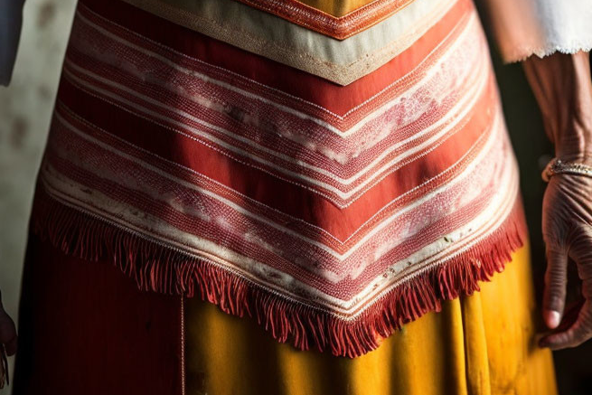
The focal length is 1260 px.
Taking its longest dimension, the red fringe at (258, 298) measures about 40 cm.
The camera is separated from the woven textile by 111 cm.
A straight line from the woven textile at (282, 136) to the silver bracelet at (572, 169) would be 33 cm long.
